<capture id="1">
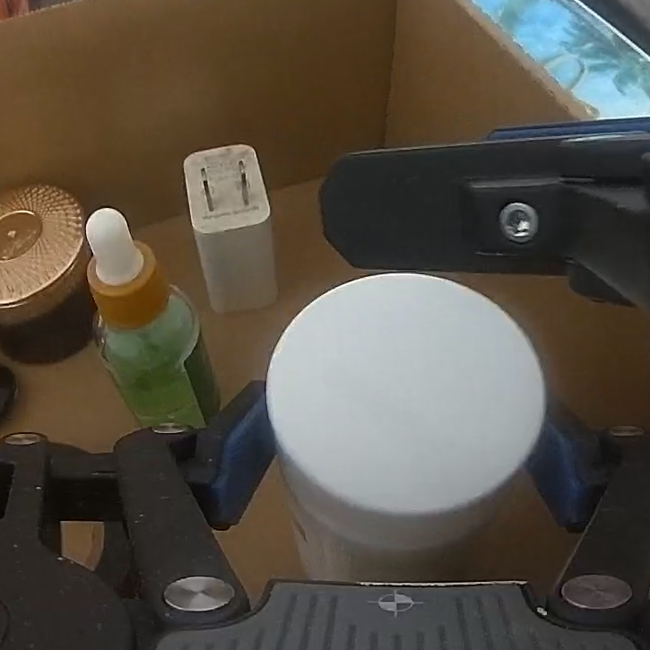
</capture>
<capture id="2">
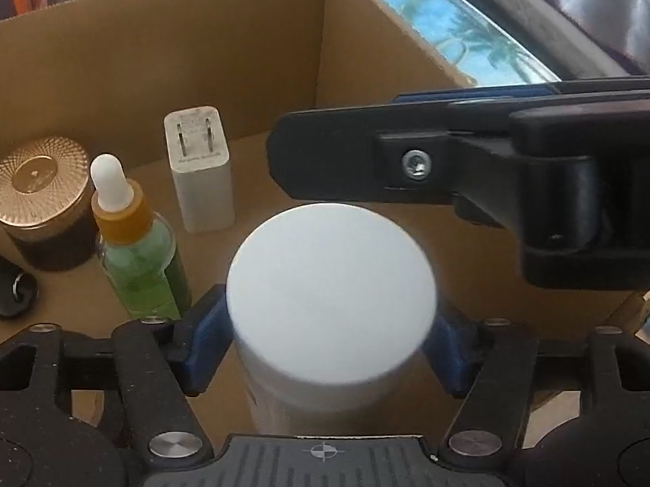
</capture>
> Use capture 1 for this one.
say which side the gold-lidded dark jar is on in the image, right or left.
left
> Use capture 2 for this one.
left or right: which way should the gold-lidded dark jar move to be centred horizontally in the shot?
right
